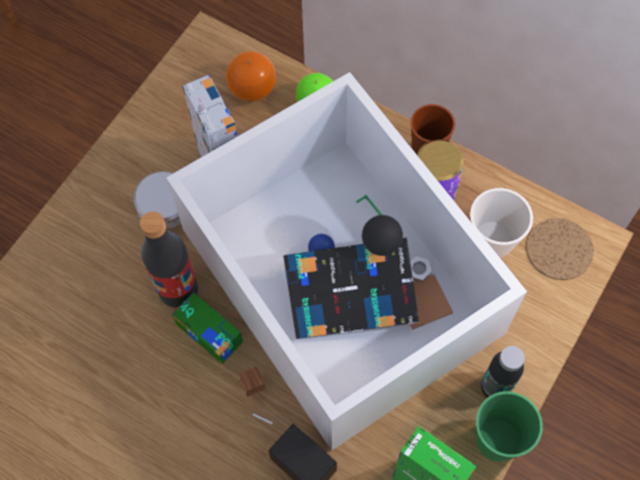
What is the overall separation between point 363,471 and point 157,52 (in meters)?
1.63

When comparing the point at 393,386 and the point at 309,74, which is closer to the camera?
the point at 393,386

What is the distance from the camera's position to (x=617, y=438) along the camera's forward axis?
223.3 cm

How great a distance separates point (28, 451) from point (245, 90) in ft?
2.03

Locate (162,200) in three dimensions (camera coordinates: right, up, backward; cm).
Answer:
(-23.4, 5.9, -147.9)

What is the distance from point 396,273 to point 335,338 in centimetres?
13.0

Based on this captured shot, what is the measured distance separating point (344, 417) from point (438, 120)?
0.50m

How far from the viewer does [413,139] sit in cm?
146.9

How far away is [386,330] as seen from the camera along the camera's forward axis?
1.43m

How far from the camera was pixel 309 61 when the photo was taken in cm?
227.4

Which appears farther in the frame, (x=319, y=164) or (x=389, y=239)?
(x=319, y=164)

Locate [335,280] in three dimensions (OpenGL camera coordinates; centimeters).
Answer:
(2.2, -5.7, -140.2)

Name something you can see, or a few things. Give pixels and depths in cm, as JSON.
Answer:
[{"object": "bottle", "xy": [503, 371], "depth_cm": 128.5}, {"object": "cube", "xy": [252, 381], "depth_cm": 137.3}]

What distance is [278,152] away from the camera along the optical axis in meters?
1.45

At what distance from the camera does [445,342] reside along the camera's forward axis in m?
1.24

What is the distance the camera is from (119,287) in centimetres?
146.1

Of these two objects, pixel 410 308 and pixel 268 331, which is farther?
pixel 410 308

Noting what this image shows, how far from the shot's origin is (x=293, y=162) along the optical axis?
1501 millimetres
